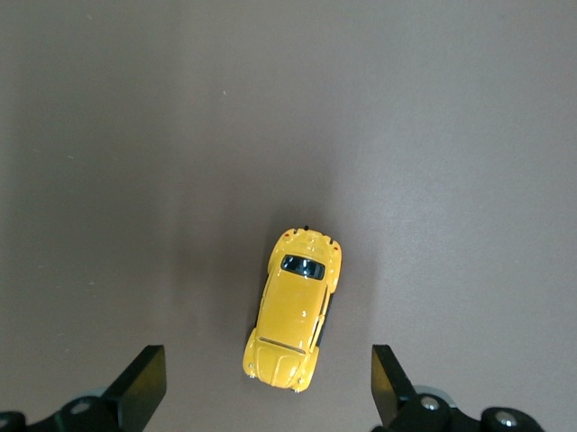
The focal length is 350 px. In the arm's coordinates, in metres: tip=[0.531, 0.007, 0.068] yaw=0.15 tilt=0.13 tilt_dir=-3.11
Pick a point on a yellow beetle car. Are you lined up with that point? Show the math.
Yellow beetle car: pixel (281, 351)
Spot straight below the gripper: (283, 318)
Offset right in the picture ≈ -0.003 m
Offset up in the picture ≈ -0.024 m
Picture right, in the arm's axes = (cos(yaw), sin(yaw)) = (cos(0.15), sin(0.15)) = (0.989, 0.149)
Picture up, in the arm's axes = (-sin(yaw), cos(yaw)) = (-0.149, 0.989)
Move = offset right * picture right + offset up * picture up = -0.003 * (0.989, 0.149) + (-0.024) * (-0.149, 0.989) = (0.001, -0.024) m
Target = tip + move = (0.531, 0.007) + (0.001, -0.024) = (0.532, -0.017) m
Distance to move = sqrt(0.001^2 + (-0.024)^2) = 0.024 m
Lined up (within 0.02 m)? 0.024 >= 0.02, so no
